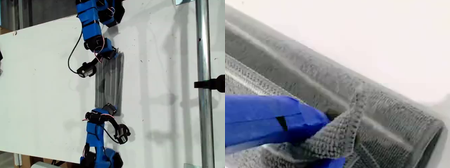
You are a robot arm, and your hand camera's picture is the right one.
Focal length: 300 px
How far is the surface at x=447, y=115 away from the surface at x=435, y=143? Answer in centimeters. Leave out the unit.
2.1

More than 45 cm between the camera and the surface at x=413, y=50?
No

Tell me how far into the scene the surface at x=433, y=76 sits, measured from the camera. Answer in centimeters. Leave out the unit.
18.1

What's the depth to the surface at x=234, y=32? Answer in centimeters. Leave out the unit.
21.7

